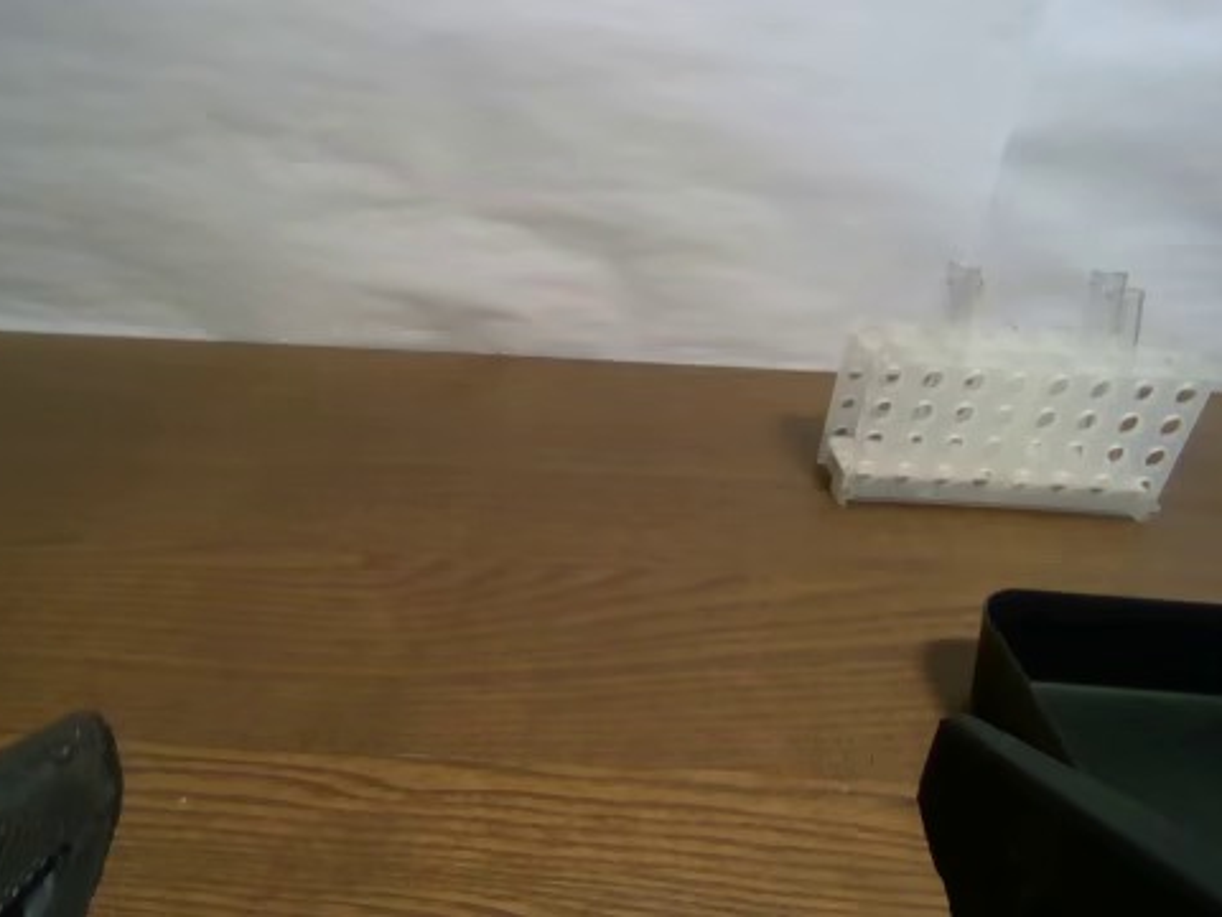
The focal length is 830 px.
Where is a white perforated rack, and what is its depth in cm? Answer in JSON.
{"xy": [986, 419], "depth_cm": 44.3}
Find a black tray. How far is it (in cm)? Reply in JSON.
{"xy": [1111, 806], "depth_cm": 7.3}
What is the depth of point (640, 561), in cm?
41.7
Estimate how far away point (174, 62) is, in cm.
54.4
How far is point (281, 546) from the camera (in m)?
0.418
